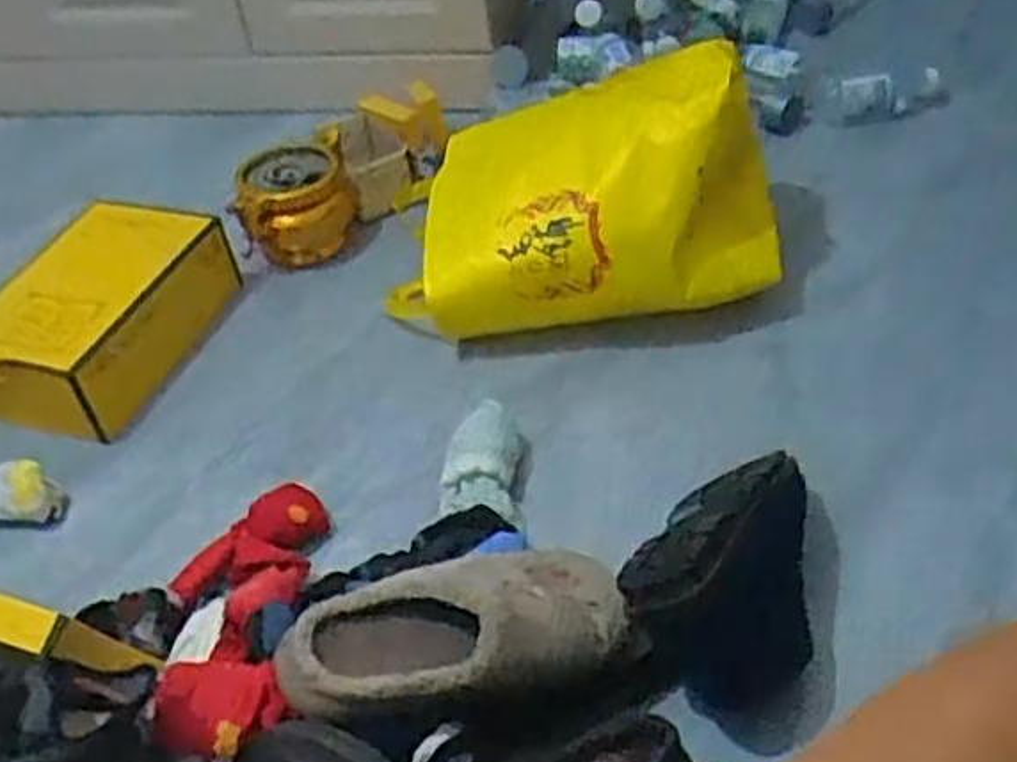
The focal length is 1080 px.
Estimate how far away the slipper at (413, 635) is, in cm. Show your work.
Edges: (274, 671), (625, 600)
Physical span across the line of sight ≈ 27.3 cm
Apparent span = √((625 − 274)² + (671 − 600)²) = 358 px
Depth = focal length × physical span ÷ apparent span = 1080 × 27.3 ÷ 358 = 82.4 cm
